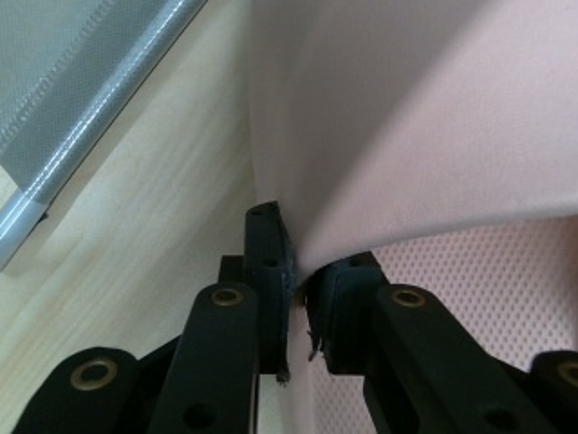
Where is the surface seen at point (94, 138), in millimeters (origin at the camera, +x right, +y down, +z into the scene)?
(-67, -27, 130)

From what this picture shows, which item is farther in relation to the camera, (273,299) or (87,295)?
(87,295)

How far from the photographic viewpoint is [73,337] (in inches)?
5.57

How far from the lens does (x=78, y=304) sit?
0.14 metres

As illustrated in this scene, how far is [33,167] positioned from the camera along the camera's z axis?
12.5 cm

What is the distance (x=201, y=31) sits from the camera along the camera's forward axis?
0.13 metres

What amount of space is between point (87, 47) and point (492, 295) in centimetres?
16.2

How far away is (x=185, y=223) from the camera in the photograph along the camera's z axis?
0.459ft

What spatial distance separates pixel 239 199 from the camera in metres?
0.14

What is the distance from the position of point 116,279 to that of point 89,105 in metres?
0.06

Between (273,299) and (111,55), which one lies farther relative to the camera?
(111,55)

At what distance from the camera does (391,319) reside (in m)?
0.07

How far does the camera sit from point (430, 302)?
0.248 ft

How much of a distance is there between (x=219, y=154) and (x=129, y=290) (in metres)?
0.06

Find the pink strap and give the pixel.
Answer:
[436,127]

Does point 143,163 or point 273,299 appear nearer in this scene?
point 273,299

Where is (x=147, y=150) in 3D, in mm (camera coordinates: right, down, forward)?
(-51, -24, 137)

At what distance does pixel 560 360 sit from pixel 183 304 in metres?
0.11
